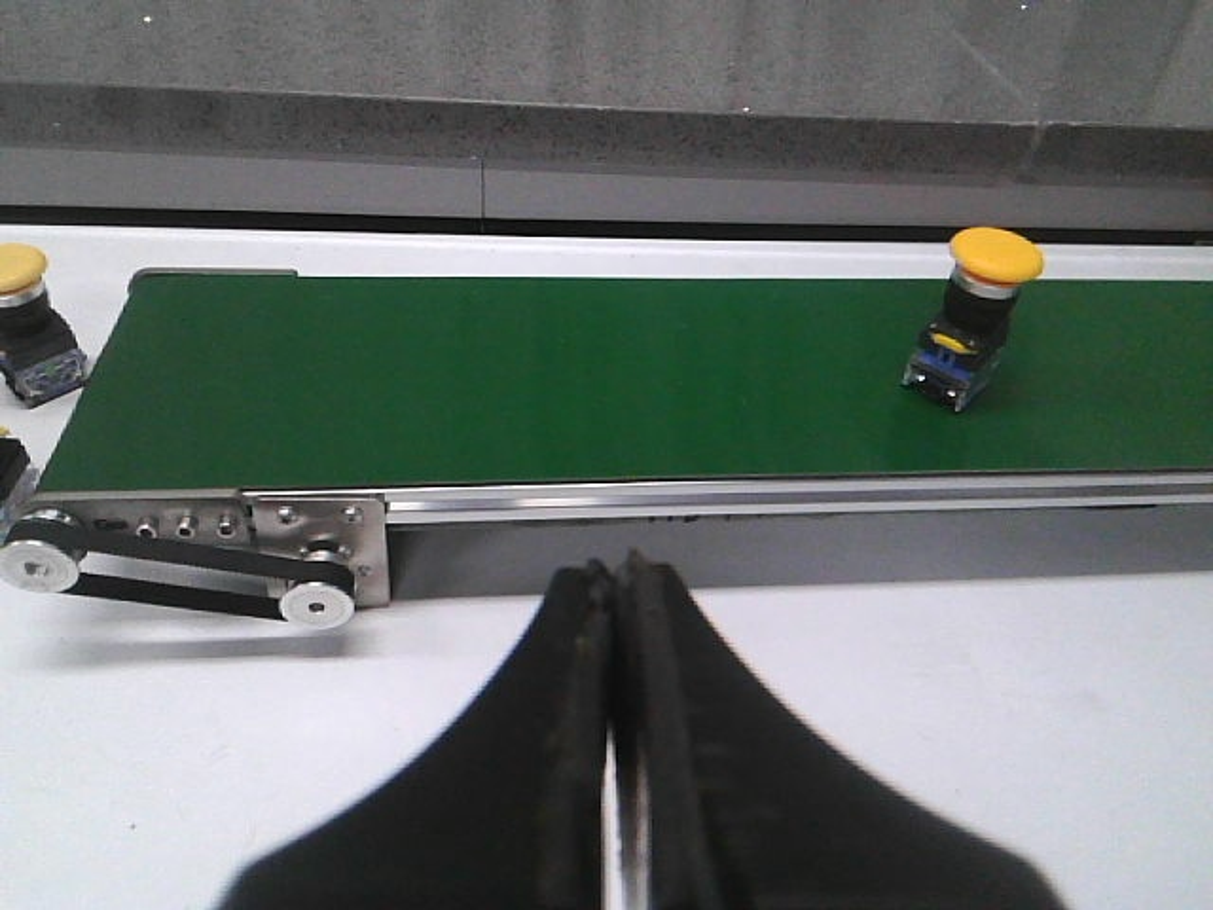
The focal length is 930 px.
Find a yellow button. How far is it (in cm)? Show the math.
Position in the image: (999, 256)
Edges: (952, 255), (1041, 255)
Size in the image = 1041 - 952 = 89 px
Physical size ≈ 3.7 cm
Depth = focal length × physical size / size in the image = 930 × 3.7 / 89 = 38.7 cm
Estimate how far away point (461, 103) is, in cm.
57.9
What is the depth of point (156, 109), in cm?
56.6
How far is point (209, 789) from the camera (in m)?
0.340
